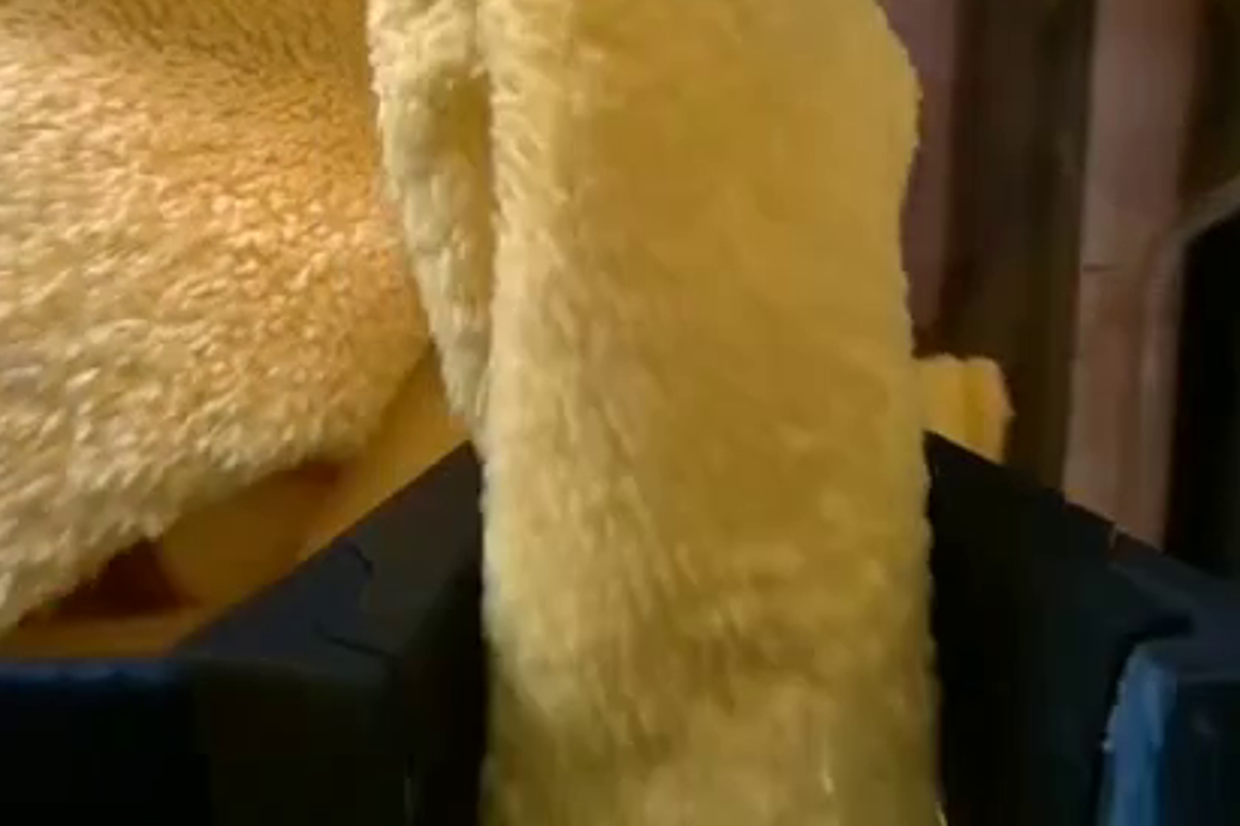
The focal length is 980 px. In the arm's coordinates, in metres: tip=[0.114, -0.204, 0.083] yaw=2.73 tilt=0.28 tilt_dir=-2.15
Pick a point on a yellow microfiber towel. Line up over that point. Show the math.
Yellow microfiber towel: at (668, 673)
Where the gripper would land: (708, 452)
Error right in the image ~ -0.009 m
Error up in the image ~ -0.007 m
Image right, in the arm's axes = (cos(yaw), sin(yaw)) = (cos(2.73), sin(2.73)) = (-0.916, 0.400)
Image up, in the arm's axes = (-sin(yaw), cos(yaw)) = (-0.400, -0.916)
Move = error right * image right + error up * image up = -0.009 * (-0.916, 0.400) + (-0.007) * (-0.400, -0.916) = (0.011, 0.003) m
Target = tip + move = (0.114, -0.204) + (0.011, 0.003) = (0.125, -0.201) m
Length of the move = sqrt(0.011**2 + 0.003**2) = 0.011 m
Lined up already (within 0.02 m)? 0.011 < 0.02, so yes
